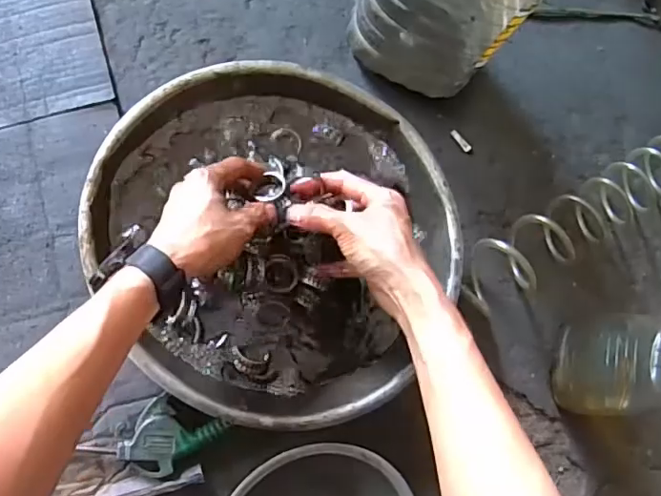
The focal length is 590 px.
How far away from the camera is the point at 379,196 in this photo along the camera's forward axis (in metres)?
0.460

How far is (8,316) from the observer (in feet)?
1.532

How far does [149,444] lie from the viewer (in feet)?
1.522

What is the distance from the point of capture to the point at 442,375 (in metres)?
0.370

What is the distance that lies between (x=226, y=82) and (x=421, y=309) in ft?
0.889

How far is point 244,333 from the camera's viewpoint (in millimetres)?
491

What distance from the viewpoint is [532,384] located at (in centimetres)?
61.2

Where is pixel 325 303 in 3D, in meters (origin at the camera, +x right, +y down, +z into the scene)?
(-0.004, 0.048, 0.517)

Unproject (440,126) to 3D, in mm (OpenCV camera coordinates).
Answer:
(129, -138, 647)

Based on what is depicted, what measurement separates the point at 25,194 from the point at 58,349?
0.927 feet

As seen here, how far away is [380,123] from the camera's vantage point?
55.5cm

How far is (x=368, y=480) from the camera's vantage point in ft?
1.691

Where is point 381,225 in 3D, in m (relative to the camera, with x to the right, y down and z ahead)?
(0.038, -0.017, 0.430)

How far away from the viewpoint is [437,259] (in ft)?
1.800
